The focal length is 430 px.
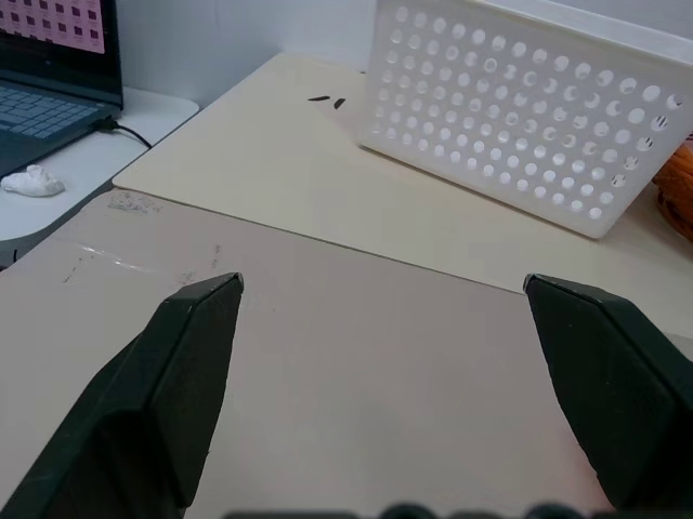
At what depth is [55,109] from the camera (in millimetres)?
490

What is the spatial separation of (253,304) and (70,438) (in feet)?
0.536

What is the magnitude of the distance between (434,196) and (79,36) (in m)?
0.464

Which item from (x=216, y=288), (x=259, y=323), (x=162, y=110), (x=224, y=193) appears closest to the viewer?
(x=216, y=288)

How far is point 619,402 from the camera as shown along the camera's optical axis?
6.8cm

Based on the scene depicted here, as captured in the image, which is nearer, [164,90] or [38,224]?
[38,224]

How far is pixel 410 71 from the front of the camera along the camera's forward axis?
325mm

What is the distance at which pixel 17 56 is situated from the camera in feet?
1.700

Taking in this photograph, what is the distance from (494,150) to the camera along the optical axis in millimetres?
330

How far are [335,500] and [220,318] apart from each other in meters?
0.102

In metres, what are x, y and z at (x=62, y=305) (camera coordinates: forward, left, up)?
(0.192, 0.128, -0.020)

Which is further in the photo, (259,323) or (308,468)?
(259,323)

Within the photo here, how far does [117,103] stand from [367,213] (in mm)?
404

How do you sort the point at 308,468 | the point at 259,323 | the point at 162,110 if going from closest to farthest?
1. the point at 308,468
2. the point at 259,323
3. the point at 162,110

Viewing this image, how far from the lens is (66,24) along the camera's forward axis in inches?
19.34

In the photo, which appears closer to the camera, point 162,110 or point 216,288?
point 216,288

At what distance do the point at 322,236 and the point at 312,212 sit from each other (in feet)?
0.089

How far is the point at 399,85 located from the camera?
0.335m

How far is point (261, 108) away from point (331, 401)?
32.7 centimetres

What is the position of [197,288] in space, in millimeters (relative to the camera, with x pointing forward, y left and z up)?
(87, 30, -6)

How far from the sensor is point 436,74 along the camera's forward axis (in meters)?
0.317

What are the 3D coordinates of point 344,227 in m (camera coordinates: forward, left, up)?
(0.288, 0.000, 0.022)

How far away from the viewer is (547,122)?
302 millimetres
